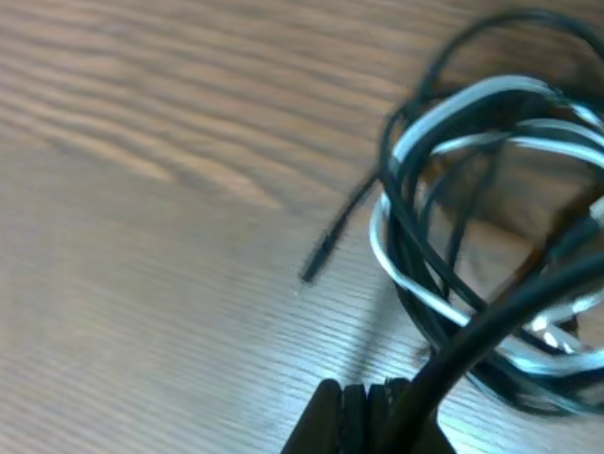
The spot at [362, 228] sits 0.224 metres from the camera.
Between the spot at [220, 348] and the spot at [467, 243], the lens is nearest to the spot at [467, 243].
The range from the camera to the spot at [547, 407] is 0.199 metres.
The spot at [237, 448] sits 0.251 metres from the camera.
